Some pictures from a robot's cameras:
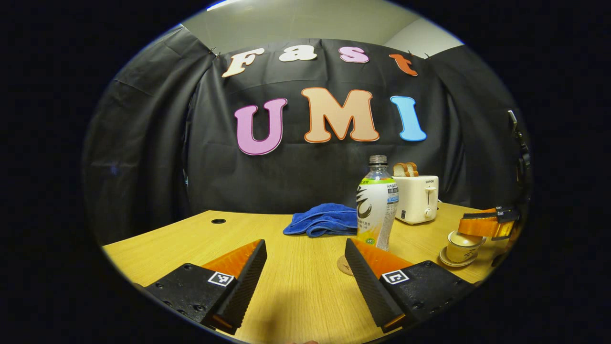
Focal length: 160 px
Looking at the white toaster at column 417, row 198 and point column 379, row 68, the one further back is point column 379, row 68.
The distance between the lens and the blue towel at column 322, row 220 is three hundred ninety-four millimetres.
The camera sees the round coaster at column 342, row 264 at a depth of two hundred thirty-five millimetres.
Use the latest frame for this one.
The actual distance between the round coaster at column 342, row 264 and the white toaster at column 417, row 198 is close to three hundred twenty-eight millimetres.
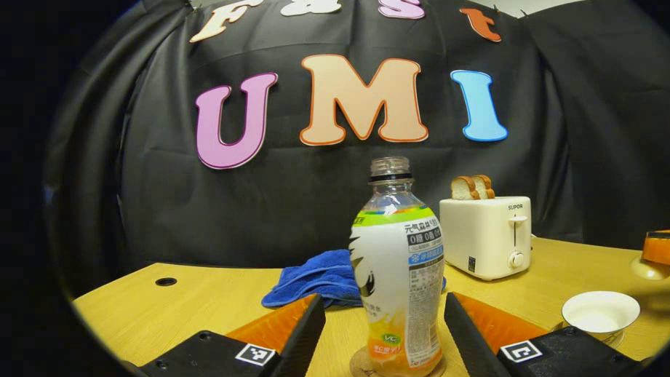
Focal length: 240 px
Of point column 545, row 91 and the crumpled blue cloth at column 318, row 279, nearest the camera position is the crumpled blue cloth at column 318, row 279.
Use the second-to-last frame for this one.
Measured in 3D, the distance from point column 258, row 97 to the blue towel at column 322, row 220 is seven hundred thirty-five millimetres.
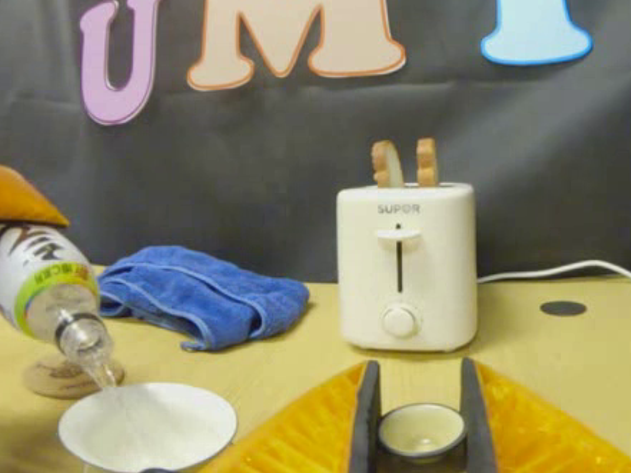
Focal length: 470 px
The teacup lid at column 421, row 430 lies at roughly one hundred twenty millimetres from the camera.
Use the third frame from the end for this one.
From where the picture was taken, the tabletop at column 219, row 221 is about four hundred eighty-four millimetres away.
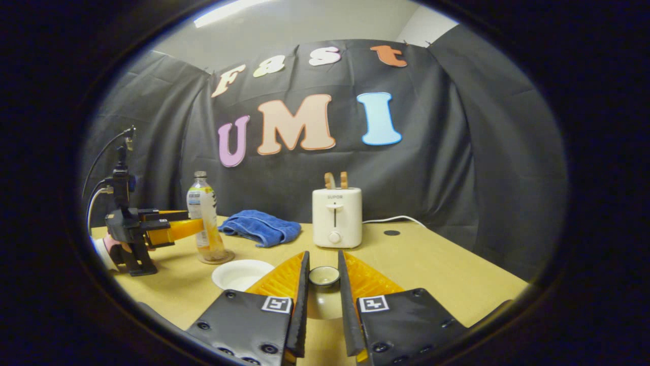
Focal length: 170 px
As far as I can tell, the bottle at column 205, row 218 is two hundred sixty-five millimetres from the camera.
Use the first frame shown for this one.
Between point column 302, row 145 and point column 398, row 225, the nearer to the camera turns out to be point column 398, row 225.
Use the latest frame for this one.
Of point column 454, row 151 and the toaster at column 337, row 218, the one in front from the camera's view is the toaster at column 337, row 218.
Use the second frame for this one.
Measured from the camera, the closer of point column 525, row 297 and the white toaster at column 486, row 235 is point column 525, row 297.
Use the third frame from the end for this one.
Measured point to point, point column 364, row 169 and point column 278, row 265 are three hundred ninety-eight millimetres apart.
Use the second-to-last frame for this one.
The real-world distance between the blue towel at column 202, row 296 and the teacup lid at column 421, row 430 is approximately three hundred ninety-nine millimetres.
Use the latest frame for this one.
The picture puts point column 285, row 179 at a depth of seven hundred sixty-two millimetres.
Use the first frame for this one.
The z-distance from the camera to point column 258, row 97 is six hundred eighty-eight millimetres.
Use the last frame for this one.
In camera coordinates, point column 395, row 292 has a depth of seventy-three millimetres.
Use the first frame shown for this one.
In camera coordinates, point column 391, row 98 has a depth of six hundred sixty millimetres.
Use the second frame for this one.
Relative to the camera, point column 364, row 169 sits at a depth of six hundred thirty-eight millimetres.
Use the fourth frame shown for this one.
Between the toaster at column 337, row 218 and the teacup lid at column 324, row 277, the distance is two hundred eighty-eight millimetres.
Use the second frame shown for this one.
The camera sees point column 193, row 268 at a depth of five hundred twenty-four millimetres.
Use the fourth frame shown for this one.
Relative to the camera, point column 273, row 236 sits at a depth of four hundred thirty-three millimetres.
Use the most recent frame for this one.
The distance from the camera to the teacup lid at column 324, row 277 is one hundred seventeen millimetres.
